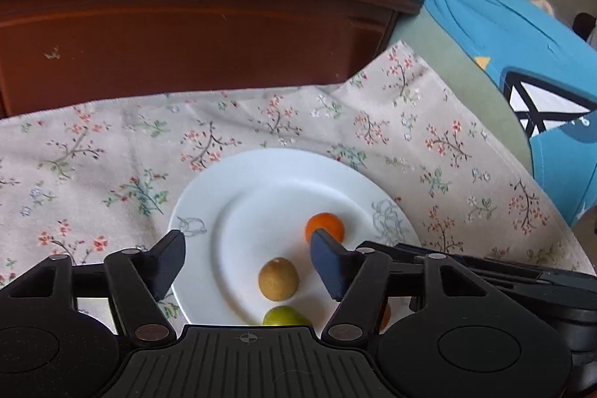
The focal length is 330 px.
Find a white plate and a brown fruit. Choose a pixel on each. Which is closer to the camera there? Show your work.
White plate: at (245, 213), depth ≈ 25.1 cm
Brown fruit: at (279, 279), depth ≈ 19.2 cm
Comparison: 19.2 < 25.1
Closer to the camera: brown fruit
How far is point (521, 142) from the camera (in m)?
0.241
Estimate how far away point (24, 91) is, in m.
0.253
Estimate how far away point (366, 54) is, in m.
0.382
